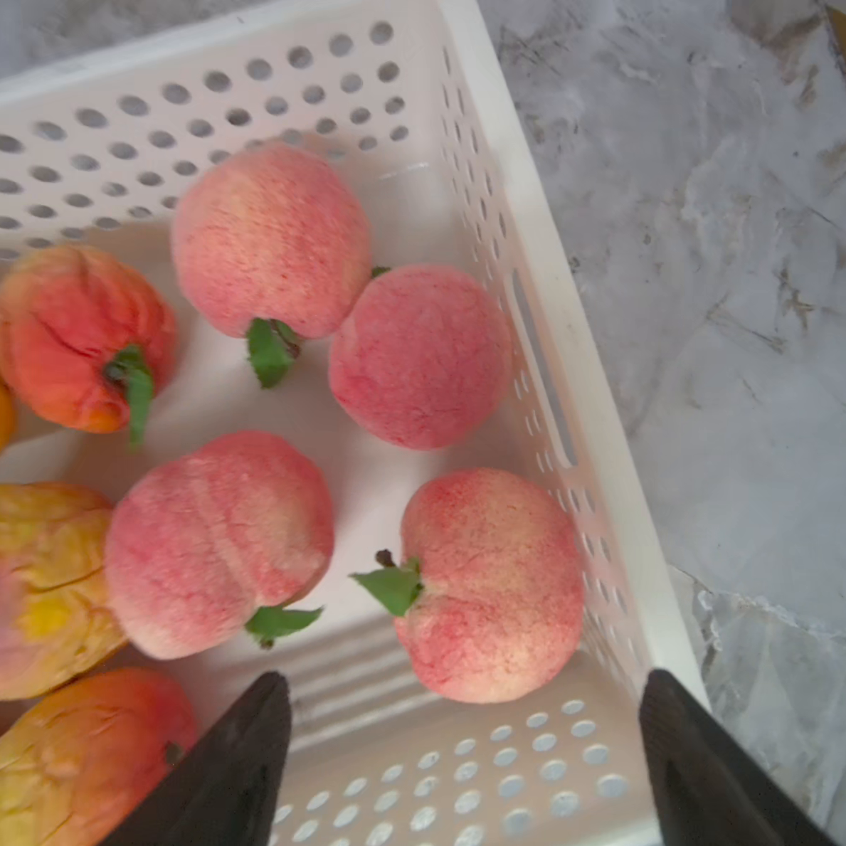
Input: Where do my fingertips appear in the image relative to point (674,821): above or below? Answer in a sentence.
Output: In the image, the fingertips are above point (674,821).
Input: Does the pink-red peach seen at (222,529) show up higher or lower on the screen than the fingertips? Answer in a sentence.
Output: In the picture, the pink-red peach seen at (222,529) appears higher than the fingertips.
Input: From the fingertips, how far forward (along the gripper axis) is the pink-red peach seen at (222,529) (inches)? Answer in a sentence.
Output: Looking down the gripper's axis, the fingertips are behind the pink-red peach seen at (222,529) by 2.3 inches.
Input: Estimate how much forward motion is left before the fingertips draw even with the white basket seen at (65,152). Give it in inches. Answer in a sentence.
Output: The axial distance from the jaws to the white basket seen at (65,152) is 5.0 inches.
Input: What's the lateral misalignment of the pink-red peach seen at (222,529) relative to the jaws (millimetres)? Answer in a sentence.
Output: I need to move sideways to line up with the pink-red peach seen at (222,529), and the move is 77 millimetres left.
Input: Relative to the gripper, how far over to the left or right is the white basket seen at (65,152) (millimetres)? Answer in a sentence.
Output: The off-center distance of the white basket seen at (65,152) from the gripper centerline is 143 millimetres left.
